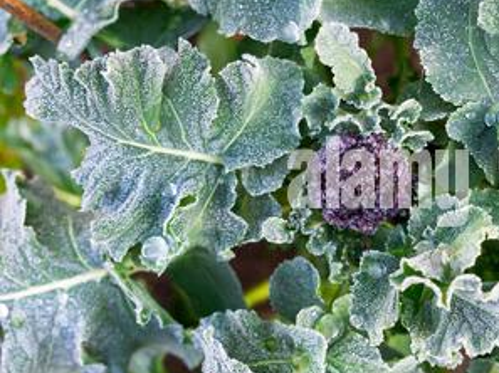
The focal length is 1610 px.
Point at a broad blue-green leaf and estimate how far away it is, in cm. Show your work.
Location: (168, 140)
Edge pixels: (31, 113), (296, 136)
Size in pixels = sqrt((296 - 31)**2 + (136 - 113)**2) = 266 px
Actual size ~ 13.5 cm
Depth = focal length * actual size / size in pixels = 1610 * 13.5 / 266 = 81.7 cm
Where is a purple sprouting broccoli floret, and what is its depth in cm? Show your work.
Location: (363, 214)
Edge pixels: (363, 135), (363, 234)
Size in pixels = 234 - 135 = 99 px
Actual size ~ 5.0 cm
Depth = focal length * actual size / size in pixels = 1610 * 5.0 / 99 = 81.3 cm
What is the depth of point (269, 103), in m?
0.820
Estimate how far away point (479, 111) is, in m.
0.816
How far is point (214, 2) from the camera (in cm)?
84.4
